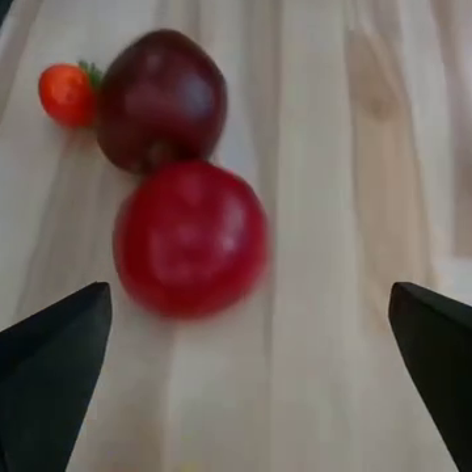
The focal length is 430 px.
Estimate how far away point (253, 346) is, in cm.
20.4
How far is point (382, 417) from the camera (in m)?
0.195
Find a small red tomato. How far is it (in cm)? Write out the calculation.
Location: (66, 91)
Opposite edges: (69, 63), (69, 127)
Span in the image = 127 - 63 = 64 px
True span ≈ 3.4 cm
Depth = focal length × true span / span in the image = 430 × 3.4 / 64 = 22.8 cm
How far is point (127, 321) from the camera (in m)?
0.204
